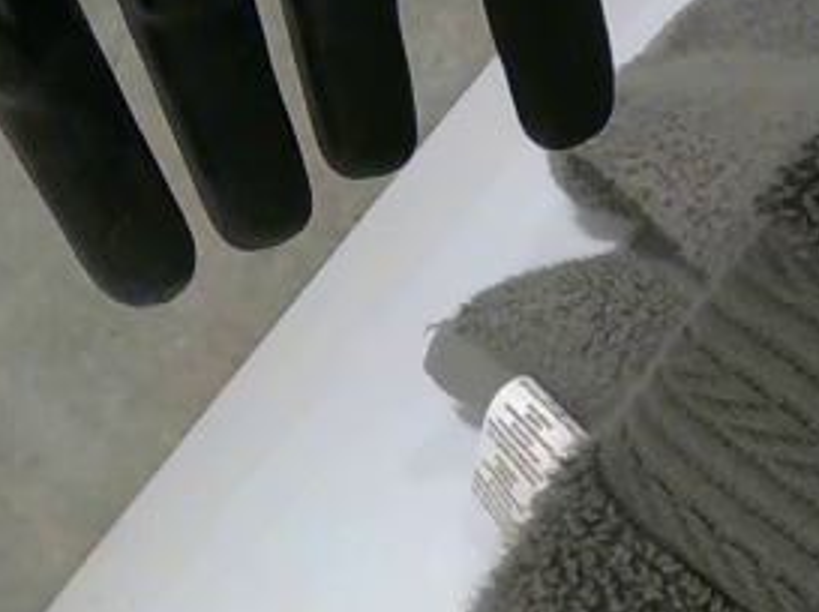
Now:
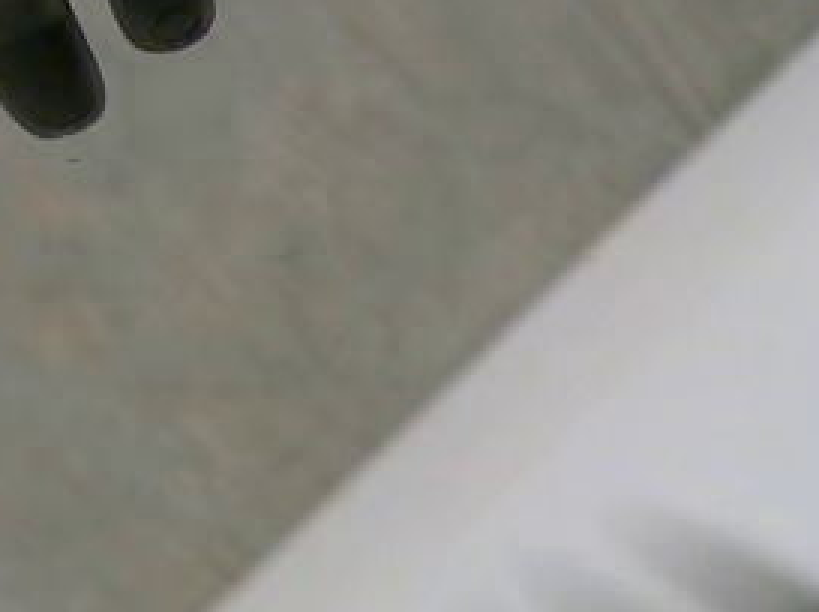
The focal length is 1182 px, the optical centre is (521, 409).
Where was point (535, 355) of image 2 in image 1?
[469, 139]
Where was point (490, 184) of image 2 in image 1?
out of view
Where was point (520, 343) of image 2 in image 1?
[457, 130]
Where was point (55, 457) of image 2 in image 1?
[71, 275]
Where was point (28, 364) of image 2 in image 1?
[34, 197]
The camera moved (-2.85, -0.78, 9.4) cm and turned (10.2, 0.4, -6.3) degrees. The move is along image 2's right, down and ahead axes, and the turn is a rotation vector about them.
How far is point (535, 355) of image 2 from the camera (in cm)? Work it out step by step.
Match in image 1: (469, 139)
Lens distortion: small
Without the rotation = (469, 139) rotated by (-10.2, -0.4, 6.3) degrees = (480, 349)
Shift in x = 480 − 535 = -55 px
Pixels from centre = 480 − 521 = -41 px
Depth = (focal length × move right − pixels from centre × move ahead) / shift = (1182 × (-2.85) − (-41) × 9.4) / (-55) = (-3368.7 − (-385.4)) / (-55) = -2983.3 / (-55) = 54.2 cm
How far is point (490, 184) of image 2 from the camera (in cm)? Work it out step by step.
Match in image 1: out of view, so can't triangulate
Depth ≈ 58.8 cm
